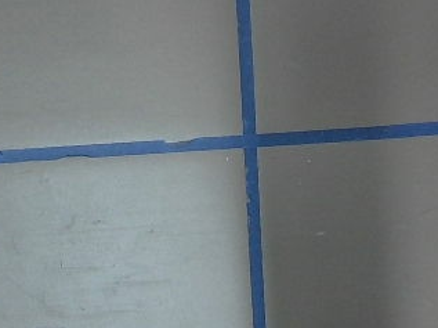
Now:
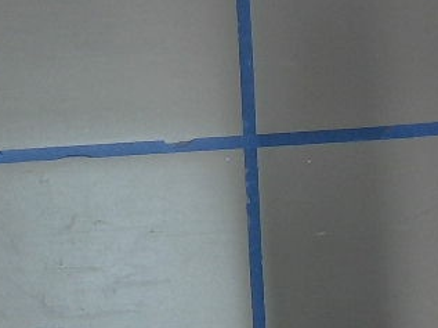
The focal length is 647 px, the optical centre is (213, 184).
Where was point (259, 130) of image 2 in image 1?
[259, 130]
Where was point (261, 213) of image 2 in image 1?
[261, 213]
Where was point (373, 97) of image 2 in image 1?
[373, 97]
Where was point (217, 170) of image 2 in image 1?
[217, 170]
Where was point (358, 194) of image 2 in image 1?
[358, 194]
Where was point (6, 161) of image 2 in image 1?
[6, 161]
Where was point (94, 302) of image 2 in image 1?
[94, 302]
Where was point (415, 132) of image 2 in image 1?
[415, 131]
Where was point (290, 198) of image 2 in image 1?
[290, 198]
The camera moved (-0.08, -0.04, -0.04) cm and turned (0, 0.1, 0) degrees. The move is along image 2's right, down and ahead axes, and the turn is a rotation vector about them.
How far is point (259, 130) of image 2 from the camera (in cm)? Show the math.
Match in image 1: (259, 130)
Lens distortion: small
Corrected for the turn = (259, 130) rotated by (0, -0.1, 0) degrees = (258, 130)
Disparity in x = 258 - 259 = -1 px, too small to triangulate
Depth ≈ 47.8 cm
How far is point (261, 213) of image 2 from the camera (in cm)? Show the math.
Match in image 1: (261, 213)
Lens distortion: small
Corrected for the turn = (261, 213) rotated by (0, -0.1, 0) degrees = (260, 213)
Disparity in x = 260 - 261 = -1 px, too small to triangulate
Depth ≈ 48.9 cm
